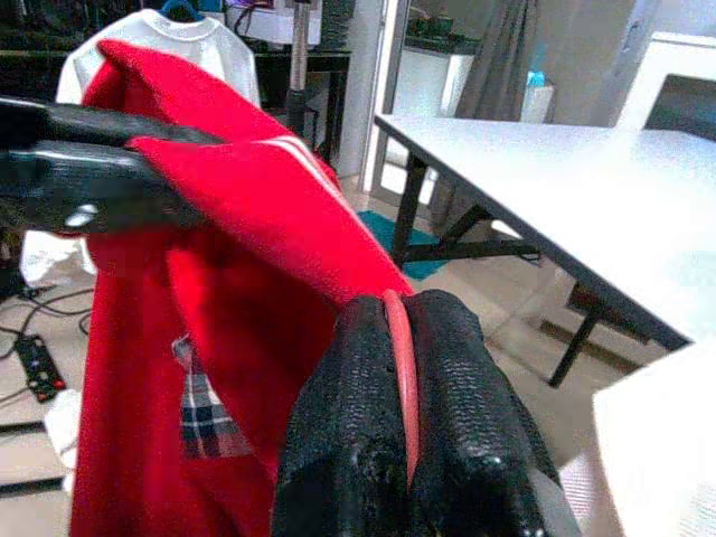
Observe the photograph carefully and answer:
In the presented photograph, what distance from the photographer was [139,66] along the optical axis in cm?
17.1

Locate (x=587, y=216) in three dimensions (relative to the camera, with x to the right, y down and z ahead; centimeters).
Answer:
(23.0, -4.8, 44.6)

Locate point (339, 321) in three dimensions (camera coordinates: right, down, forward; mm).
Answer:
(-3, 10, 81)

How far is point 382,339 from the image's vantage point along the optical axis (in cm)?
7.4

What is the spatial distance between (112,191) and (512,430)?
11.5cm

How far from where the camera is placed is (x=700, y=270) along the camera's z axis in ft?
1.21

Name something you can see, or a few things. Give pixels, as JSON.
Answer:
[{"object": "thin red hanger hook", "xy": [401, 368]}]

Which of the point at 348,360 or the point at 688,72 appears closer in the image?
the point at 348,360

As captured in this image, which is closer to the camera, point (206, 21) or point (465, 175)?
point (465, 175)

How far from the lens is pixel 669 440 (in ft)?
0.82

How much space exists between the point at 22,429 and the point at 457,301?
1132 millimetres

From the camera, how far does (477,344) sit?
0.236ft

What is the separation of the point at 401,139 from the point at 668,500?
1.772 feet

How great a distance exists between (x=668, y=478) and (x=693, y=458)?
0.057ft

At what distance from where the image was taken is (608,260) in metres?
0.36

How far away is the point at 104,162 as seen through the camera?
0.388ft

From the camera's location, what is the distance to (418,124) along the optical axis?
28.56 inches

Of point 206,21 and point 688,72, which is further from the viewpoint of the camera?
point 688,72
